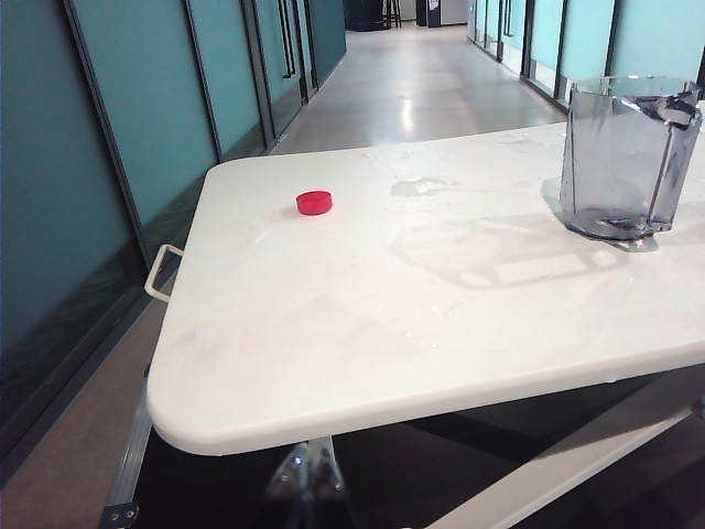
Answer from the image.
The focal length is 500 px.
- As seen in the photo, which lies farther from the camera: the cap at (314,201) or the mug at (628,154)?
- the cap
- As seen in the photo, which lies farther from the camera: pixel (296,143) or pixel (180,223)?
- pixel (296,143)
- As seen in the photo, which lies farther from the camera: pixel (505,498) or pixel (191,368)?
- pixel (505,498)
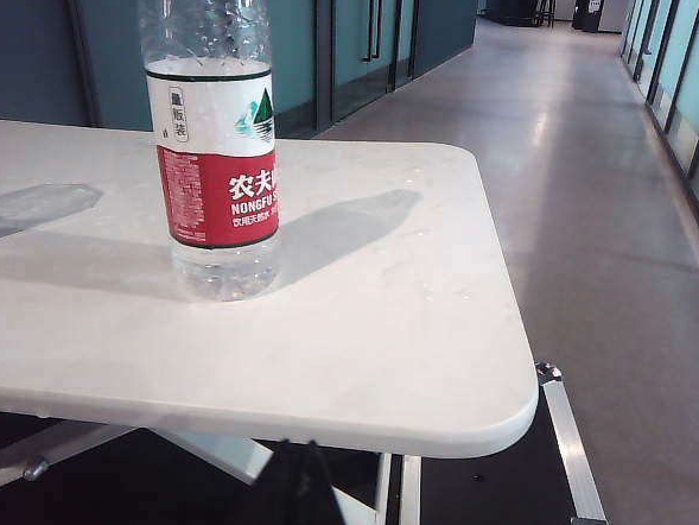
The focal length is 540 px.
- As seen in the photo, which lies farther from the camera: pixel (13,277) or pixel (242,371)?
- pixel (13,277)
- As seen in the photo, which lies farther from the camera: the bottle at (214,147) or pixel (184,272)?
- pixel (184,272)
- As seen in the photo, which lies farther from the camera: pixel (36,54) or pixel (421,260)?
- pixel (36,54)
